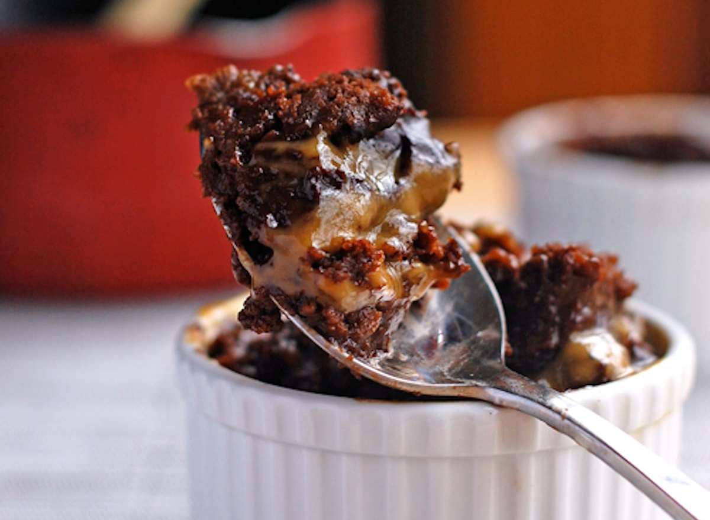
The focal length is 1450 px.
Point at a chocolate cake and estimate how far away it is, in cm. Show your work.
Location: (538, 324)
Opposite edges: (212, 356), (634, 288)
Span in pixels = √((634 - 212)² + (356 - 288)²) = 427 px
Actual span ≈ 7.4 cm
Depth = focal length × actual span / span in pixels = 1450 × 7.4 / 427 = 25.1 cm
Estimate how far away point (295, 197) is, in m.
0.226
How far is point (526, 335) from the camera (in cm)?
25.0
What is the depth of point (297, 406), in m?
0.231
